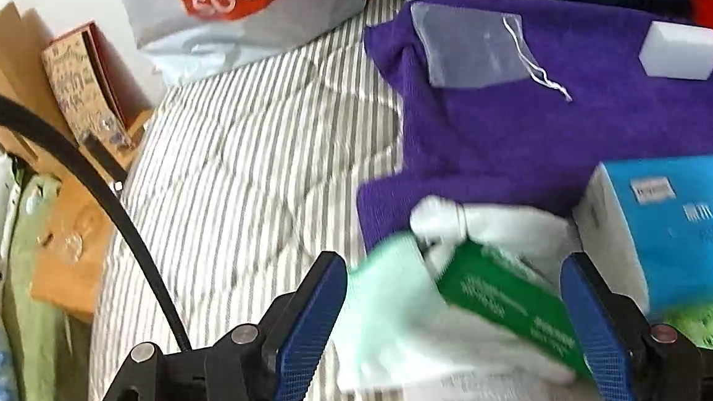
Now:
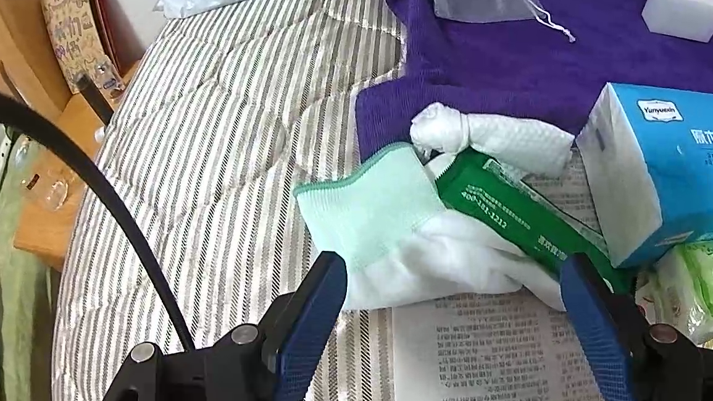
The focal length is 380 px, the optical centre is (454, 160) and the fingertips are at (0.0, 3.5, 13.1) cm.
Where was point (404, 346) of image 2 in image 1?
out of view
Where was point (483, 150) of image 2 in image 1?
[481, 238]
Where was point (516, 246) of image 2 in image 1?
[514, 332]
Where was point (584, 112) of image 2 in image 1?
[579, 185]
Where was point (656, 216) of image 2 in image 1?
[645, 301]
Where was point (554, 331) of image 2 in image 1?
[551, 397]
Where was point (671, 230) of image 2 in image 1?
[661, 308]
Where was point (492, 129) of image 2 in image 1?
[488, 219]
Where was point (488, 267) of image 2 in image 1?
[489, 353]
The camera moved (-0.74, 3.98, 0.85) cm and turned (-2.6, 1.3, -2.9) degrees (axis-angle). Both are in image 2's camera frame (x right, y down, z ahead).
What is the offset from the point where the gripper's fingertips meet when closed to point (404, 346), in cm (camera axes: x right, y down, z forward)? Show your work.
In image 1: out of view, so can't triangulate
Depth ≈ 16.3 cm
Right of the camera ≈ -2.3 cm
Down from the camera ≈ 8.8 cm
From the fingertips = (right, down, depth) - fingertips = (-2.3, 8.8, 16.3) - (0.0, 3.5, 13.1) = (-2.3, 5.3, 3.2) cm
Between the fingers? no
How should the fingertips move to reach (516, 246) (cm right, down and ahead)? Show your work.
In image 1: (514, 332)
Lens distortion: too large to triangulate
Depth ≈ 17.3 cm
Right of the camera = (x - centre x) × depth / focal length = (516 - 454) × 17.3 / 380 = 2.8 cm
Down from the camera = (y - centre y) × depth / focal length = (246 - 160) × 17.3 / 380 = 3.9 cm
From the fingertips = (right, down, depth) - fingertips = (2.8, 3.9, 17.3) - (0.0, 3.5, 13.1) = (2.8, 0.4, 4.2) cm
Between the fingers? no
